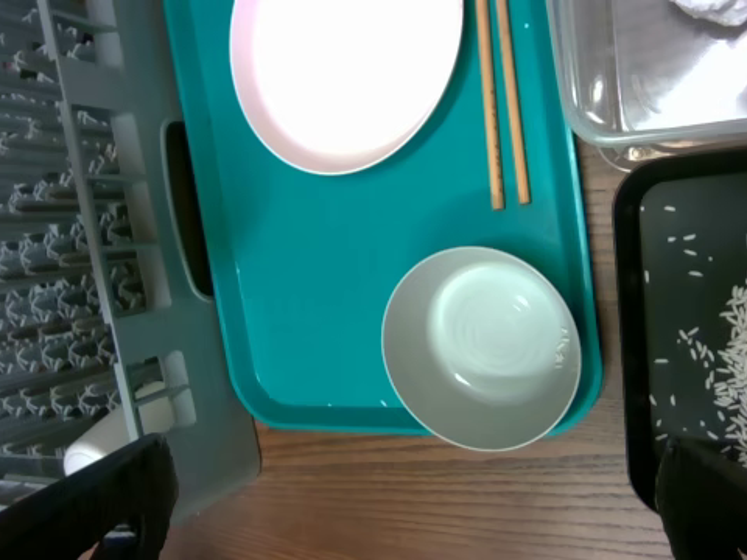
(1) Left or right: which way must the jaws travel to line up with the large white plate at (341,61)?
Solution: Left
(2) Does the TCP fall short of the large white plate at (341,61) after 30 inches along its heading?
Solution: No
(3) Which vertical way does the arm shift, in its camera's picture, to aim straight at the large white plate at (341,61)?
Solution: Up
